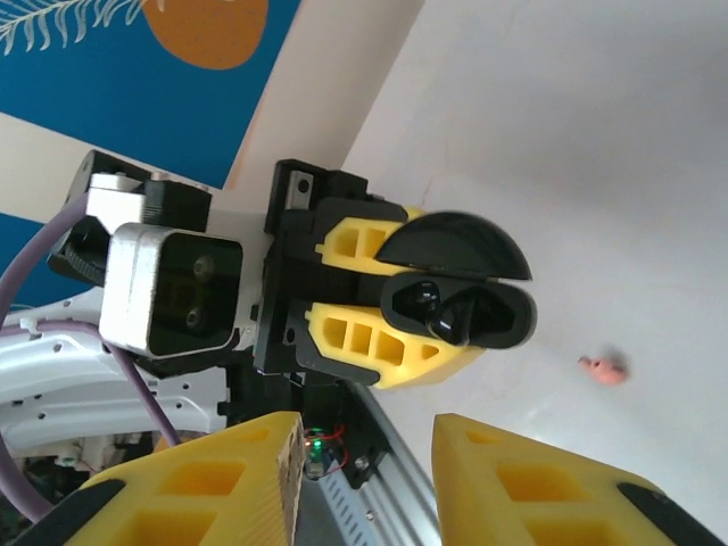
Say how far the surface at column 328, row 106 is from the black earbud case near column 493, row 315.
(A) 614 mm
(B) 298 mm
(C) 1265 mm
A
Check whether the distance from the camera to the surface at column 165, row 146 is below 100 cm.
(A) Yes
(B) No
A
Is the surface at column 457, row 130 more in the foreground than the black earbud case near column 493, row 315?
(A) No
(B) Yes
A
